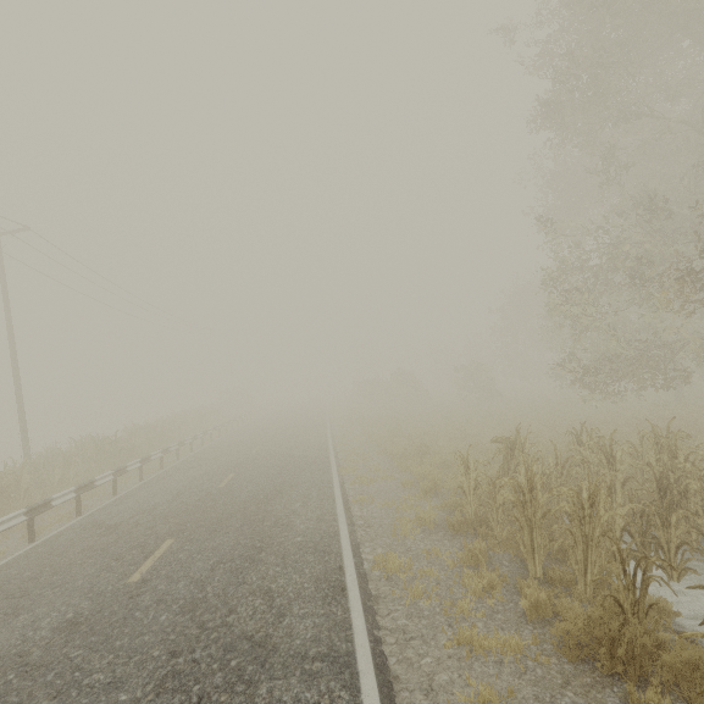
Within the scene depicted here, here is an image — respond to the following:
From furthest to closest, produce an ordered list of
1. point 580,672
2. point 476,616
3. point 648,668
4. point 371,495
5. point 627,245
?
point 627,245 → point 371,495 → point 476,616 → point 580,672 → point 648,668

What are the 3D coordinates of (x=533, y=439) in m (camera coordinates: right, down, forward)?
(6.72, 3.28, 14.30)

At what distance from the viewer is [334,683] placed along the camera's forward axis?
397cm

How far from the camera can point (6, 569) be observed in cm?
783

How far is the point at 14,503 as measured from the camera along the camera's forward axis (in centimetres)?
1149

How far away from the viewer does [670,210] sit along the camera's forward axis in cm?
1130

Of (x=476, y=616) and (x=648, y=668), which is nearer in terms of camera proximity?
(x=648, y=668)

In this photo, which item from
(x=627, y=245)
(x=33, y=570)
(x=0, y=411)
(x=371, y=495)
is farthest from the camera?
(x=0, y=411)

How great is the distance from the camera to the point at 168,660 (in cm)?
446

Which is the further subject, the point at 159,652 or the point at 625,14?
the point at 625,14

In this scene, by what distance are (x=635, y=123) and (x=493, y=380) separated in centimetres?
1857

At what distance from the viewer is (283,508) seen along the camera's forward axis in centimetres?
967

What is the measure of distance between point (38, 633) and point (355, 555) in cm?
464

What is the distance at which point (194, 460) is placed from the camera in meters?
18.1

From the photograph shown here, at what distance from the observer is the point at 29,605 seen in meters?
6.08

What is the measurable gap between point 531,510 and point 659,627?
1.84 m

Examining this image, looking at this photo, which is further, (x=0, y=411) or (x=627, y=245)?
(x=0, y=411)

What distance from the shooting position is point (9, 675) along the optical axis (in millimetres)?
4483

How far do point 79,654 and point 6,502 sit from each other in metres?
10.00

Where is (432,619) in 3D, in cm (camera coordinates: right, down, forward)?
(107, 357, 511)

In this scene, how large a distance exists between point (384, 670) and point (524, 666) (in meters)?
1.51

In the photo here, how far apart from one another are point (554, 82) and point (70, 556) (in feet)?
59.0
